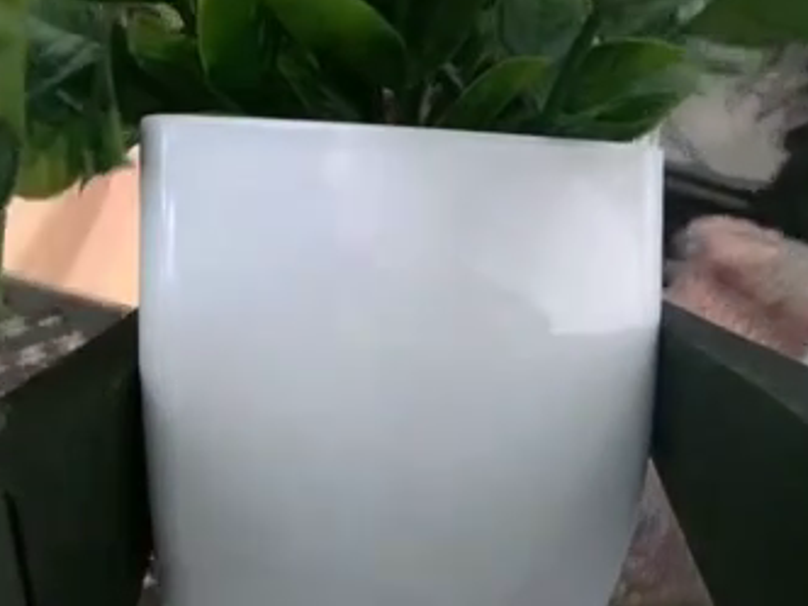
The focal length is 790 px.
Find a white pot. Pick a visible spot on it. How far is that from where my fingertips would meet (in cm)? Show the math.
Where the fingertips would meet: at (415, 346), depth: about 11.0 cm
White pot: at (397, 373), depth: about 7.8 cm
Forward = object depth - fingertip depth = 7.8 - 11.0 = -3.2 cm
Right of the fingertips: about -0.5 cm
Down from the fingertips: about -0.3 cm
Straight-line distance = sqrt(forward^2 + right^2 + down^2) = sqrt((-3.2)^2 + (-0.5)^2 + (-0.3)^2) = 3.3 cm
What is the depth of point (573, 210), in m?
0.081
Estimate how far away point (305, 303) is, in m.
0.077
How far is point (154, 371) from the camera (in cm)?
8.2
